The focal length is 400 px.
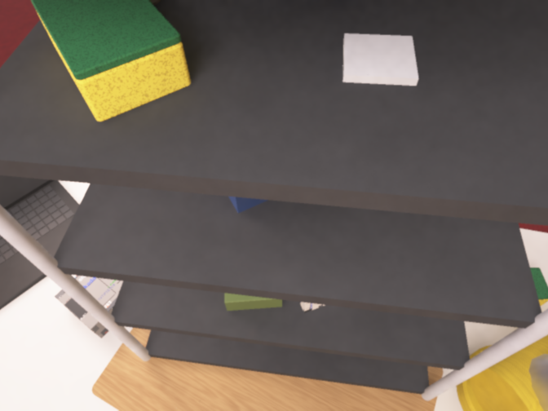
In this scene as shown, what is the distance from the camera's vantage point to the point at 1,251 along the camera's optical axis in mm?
781

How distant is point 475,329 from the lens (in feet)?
2.28

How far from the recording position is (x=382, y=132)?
25.9 centimetres

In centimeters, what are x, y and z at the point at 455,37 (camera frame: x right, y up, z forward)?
(14.4, 13.3, 31.8)

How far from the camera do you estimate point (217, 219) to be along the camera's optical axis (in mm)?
418

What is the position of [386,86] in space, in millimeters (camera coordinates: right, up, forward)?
(80, 85, 285)

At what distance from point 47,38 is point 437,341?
532 mm

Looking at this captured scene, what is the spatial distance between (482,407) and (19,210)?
0.93m

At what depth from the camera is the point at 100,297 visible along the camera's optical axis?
0.68 metres

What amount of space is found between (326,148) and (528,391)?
0.47 meters

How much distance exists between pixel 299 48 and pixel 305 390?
21.01 inches

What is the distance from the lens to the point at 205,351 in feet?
2.17

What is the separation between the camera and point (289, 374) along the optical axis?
643 millimetres

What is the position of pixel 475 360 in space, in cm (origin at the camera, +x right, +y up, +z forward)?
(23.0, -17.6, 45.8)

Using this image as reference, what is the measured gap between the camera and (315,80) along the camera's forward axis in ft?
0.95

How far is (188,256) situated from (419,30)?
0.29 m

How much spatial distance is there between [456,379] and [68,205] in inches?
30.81

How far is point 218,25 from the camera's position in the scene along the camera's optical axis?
0.33 meters
